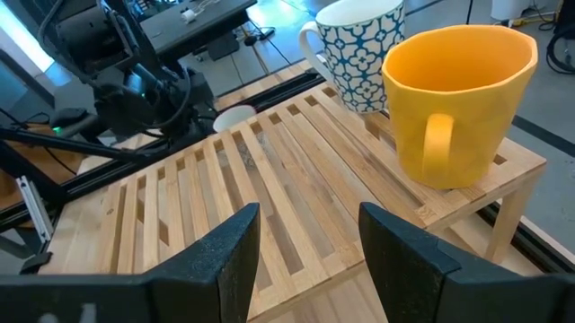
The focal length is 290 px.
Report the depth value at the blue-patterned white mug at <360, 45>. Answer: 0.265 metres
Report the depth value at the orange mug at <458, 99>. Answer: 0.166 metres
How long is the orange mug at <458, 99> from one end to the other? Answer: 0.117 metres
